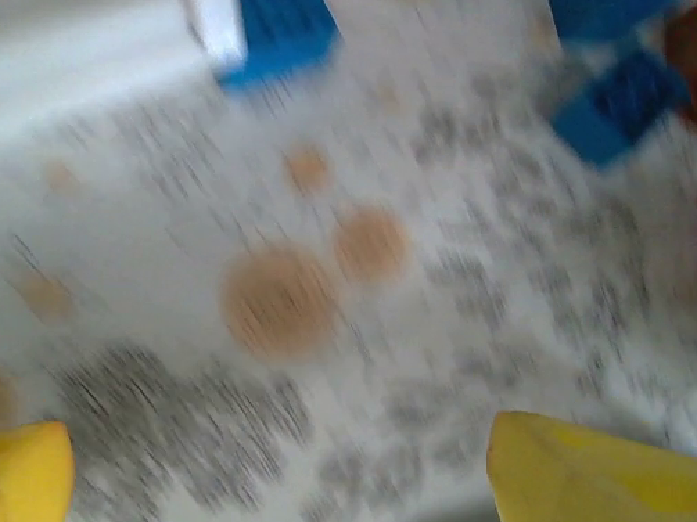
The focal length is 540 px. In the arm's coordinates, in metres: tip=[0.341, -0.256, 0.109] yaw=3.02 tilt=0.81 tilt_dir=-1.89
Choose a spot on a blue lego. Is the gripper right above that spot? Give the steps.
Blue lego: at (290, 28)
Where the gripper would land: (225, 442)
Gap right in the image ~ 0.019 m
Gap up in the image ~ 0.145 m
Image right, in the arm's axes = (cos(yaw), sin(yaw)) = (cos(3.02), sin(3.02)) = (-0.993, 0.121)
Image up, in the arm's axes = (-sin(yaw), cos(yaw)) = (-0.121, -0.993)
Move = gap right * image right + gap up * image up = 0.019 * (-0.993, 0.121) + 0.145 * (-0.121, -0.993) = (-0.036, -0.142) m
Target = tip + move = (0.341, -0.256) + (-0.036, -0.142) = (0.305, -0.398) m
Length of the move = sqrt((-0.036)**2 + (-0.142)**2) = 0.146 m
Lined up (within 0.02 m)? 0.146 >= 0.02, so no
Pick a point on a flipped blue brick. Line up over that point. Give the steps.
Flipped blue brick: at (607, 118)
Where the gripper would land: (225, 442)
Gap right in the image ~ 0.149 m
Gap up in the image ~ 0.120 m
Image right, in the arm's axes = (cos(yaw), sin(yaw)) = (cos(3.02), sin(3.02)) = (-0.993, 0.121)
Image up, in the arm's axes = (-sin(yaw), cos(yaw)) = (-0.121, -0.993)
Move = gap right * image right + gap up * image up = 0.149 * (-0.993, 0.121) + 0.120 * (-0.121, -0.993) = (-0.162, -0.101) m
Target = tip + move = (0.341, -0.256) + (-0.162, -0.101) = (0.179, -0.357) m
Length of the move = sqrt((-0.162)**2 + (-0.101)**2) = 0.191 m
Lined up before moving (within 0.02 m)? 0.191 >= 0.02, so no
